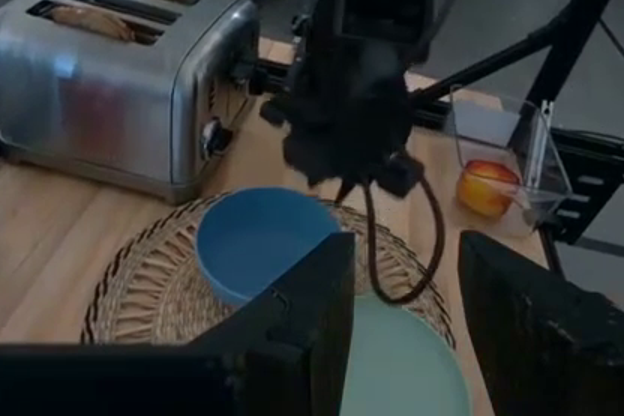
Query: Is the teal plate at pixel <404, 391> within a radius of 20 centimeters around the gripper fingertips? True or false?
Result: false
